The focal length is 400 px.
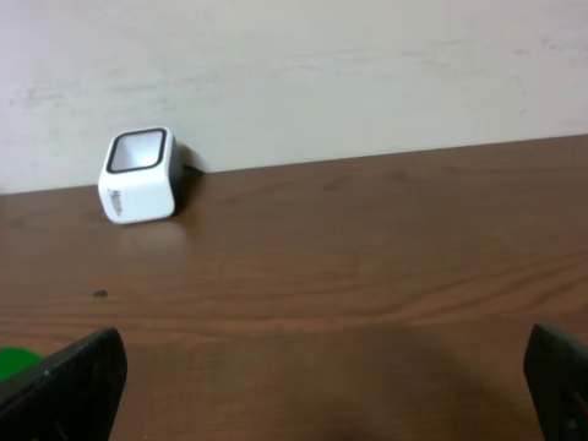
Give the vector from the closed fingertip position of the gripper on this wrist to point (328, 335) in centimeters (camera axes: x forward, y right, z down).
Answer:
(22.2, 2.2, 5.7)

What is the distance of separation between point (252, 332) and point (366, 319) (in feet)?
0.31

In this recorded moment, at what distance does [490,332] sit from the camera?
11.51 inches

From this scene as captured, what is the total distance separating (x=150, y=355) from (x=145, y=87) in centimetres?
38.7

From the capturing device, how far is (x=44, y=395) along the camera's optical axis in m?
0.07

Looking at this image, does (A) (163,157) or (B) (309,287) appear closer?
(B) (309,287)

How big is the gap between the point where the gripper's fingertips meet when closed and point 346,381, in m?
0.20

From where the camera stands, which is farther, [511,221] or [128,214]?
[128,214]

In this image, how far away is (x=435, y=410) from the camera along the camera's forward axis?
0.815 ft

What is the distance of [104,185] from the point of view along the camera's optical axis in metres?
0.50

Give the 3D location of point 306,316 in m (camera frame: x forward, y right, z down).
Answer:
(0.338, 0.011, 0.082)

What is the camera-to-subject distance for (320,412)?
261 mm

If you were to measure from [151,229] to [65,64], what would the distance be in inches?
10.32

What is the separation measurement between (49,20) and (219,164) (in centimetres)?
27.9

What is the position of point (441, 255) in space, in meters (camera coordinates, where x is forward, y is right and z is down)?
(0.379, 0.144, 0.034)

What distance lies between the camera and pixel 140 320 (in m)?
0.37

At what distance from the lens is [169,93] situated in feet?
1.85

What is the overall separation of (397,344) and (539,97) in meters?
0.44

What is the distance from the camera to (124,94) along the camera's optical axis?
570mm

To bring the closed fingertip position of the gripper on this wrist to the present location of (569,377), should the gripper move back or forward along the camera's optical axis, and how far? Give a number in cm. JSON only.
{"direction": "back", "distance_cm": 1.8}

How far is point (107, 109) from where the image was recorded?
1.914 ft

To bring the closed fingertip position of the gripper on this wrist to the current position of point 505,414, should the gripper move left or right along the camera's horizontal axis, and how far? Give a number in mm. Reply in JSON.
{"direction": "right", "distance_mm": 126}

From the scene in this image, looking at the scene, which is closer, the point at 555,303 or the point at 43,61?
the point at 555,303

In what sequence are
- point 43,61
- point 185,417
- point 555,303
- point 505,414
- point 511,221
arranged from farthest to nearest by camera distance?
point 43,61, point 511,221, point 555,303, point 185,417, point 505,414

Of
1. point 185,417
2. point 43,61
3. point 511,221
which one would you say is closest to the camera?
point 185,417

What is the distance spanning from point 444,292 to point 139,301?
0.929 ft

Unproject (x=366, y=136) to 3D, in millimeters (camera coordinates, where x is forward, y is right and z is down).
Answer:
(579, 108, -124)
